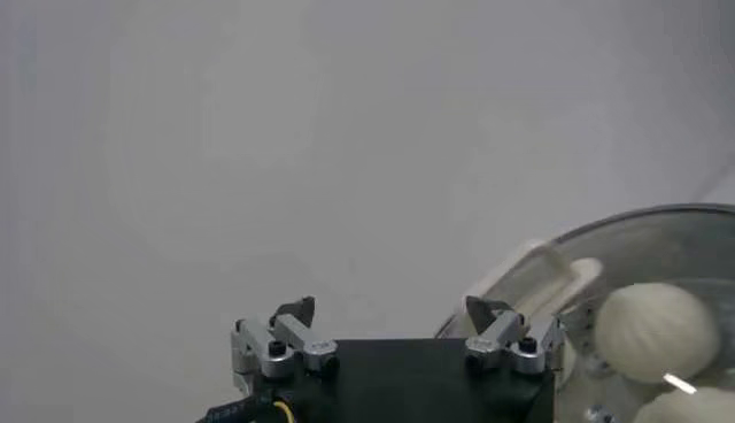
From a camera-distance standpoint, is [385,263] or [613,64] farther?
[613,64]

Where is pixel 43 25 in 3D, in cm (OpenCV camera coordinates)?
(-40.8, -24.1, 47.4)

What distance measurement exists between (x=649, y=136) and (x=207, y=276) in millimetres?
719

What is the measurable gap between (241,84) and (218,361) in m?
0.382

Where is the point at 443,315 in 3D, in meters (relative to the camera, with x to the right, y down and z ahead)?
(0.112, 0.144, 0.559)

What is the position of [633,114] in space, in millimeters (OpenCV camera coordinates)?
(431, -167, 609)

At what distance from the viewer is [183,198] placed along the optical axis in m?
0.505

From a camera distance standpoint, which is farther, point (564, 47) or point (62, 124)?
point (564, 47)

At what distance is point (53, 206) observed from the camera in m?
0.482

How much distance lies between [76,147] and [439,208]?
492 millimetres

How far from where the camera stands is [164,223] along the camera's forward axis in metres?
0.504

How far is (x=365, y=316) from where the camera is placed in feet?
1.814

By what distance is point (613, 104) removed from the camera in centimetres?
60.2

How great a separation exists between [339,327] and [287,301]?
84 mm

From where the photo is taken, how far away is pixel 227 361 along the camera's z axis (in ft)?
1.722

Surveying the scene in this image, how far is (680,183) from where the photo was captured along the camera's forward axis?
62.0 cm

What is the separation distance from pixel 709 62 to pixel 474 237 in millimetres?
517

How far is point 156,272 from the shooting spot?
19.92 inches

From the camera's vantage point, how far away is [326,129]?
1.731ft

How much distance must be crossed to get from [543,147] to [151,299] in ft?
1.993

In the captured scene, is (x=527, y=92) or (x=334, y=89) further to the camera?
(x=527, y=92)
